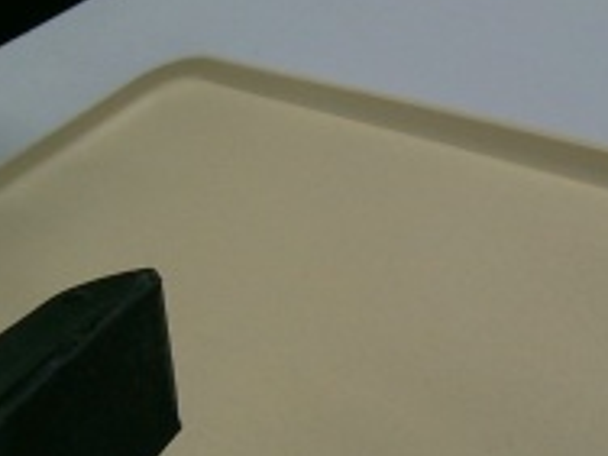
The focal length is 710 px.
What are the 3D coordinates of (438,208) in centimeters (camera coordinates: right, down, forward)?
(5.2, -0.8, 26.6)

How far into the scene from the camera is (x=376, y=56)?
0.38 metres

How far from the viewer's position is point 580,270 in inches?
8.57

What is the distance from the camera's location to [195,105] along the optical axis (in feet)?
1.30

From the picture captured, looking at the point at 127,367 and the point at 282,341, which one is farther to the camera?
the point at 282,341

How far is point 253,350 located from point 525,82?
0.576ft

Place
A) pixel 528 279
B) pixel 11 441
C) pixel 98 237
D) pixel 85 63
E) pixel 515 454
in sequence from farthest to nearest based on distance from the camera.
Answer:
pixel 85 63 > pixel 98 237 > pixel 528 279 > pixel 515 454 > pixel 11 441

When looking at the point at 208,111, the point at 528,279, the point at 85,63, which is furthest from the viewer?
the point at 85,63

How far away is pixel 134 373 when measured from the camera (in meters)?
0.08

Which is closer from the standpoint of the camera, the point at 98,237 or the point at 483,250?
the point at 483,250

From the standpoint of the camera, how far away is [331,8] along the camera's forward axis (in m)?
0.45

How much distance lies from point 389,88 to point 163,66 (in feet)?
0.46

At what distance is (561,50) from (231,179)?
0.17 metres

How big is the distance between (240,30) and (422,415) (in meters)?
0.32

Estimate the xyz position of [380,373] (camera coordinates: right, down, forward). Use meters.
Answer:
(0.024, 0.045, 0.218)

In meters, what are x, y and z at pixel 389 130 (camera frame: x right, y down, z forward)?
(0.039, -0.043, 0.317)

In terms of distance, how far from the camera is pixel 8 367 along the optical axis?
0.07 metres

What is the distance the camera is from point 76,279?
0.31 meters

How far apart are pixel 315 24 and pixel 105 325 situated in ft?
1.25

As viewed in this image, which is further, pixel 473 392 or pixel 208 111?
pixel 208 111

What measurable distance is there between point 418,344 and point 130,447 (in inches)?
5.85

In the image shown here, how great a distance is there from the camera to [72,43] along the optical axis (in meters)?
0.53

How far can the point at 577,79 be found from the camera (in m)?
0.30
